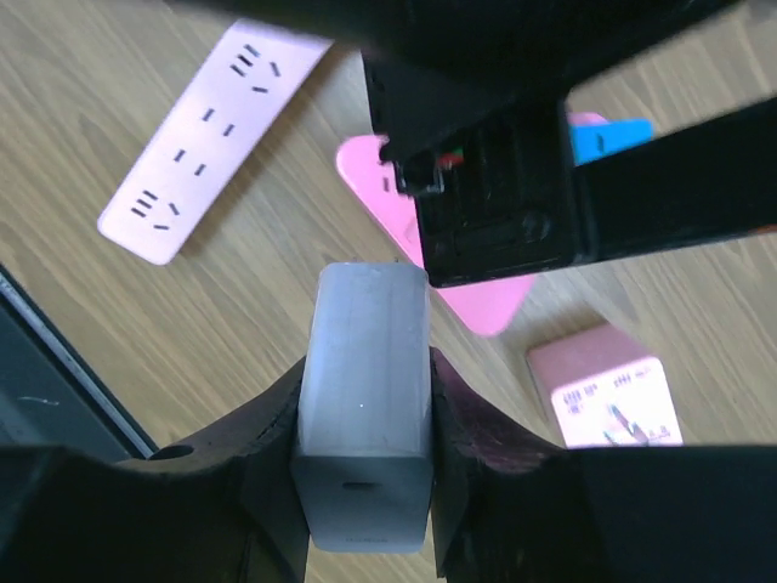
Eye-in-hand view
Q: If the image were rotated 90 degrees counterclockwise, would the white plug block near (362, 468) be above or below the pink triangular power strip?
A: below
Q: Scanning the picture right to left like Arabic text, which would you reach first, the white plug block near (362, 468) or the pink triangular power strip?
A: the pink triangular power strip
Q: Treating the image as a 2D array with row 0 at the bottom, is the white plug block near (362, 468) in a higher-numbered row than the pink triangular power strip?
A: no
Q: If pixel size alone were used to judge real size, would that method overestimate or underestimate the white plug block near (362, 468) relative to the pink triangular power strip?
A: overestimate
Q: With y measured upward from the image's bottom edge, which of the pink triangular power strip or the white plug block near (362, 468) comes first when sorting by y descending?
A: the pink triangular power strip
